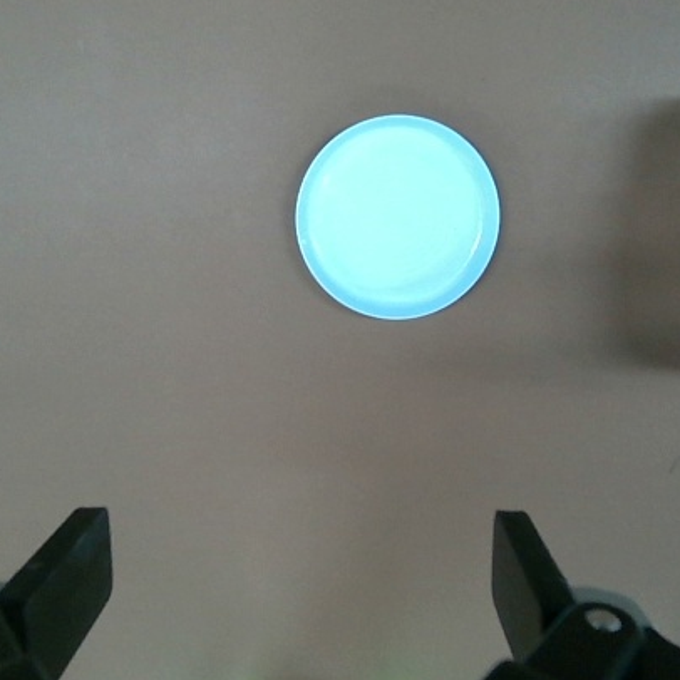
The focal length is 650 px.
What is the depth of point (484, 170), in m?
0.583
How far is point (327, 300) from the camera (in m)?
0.626
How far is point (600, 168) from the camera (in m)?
0.597
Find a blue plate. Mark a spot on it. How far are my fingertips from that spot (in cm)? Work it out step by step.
Where the fingertips would meet: pixel (301, 547), depth ≈ 16.4 cm
Blue plate: pixel (399, 216), depth ≈ 60.2 cm
Forward = object depth - fingertip depth = 60.2 - 16.4 = 43.8 cm
Right of the fingertips ≈ 6.4 cm
Down from the fingertips ≈ -14.1 cm
Total distance = √(forward² + right² + down²) = √(43.8² + 6.4² + (-14.1)²) = 46.5 cm
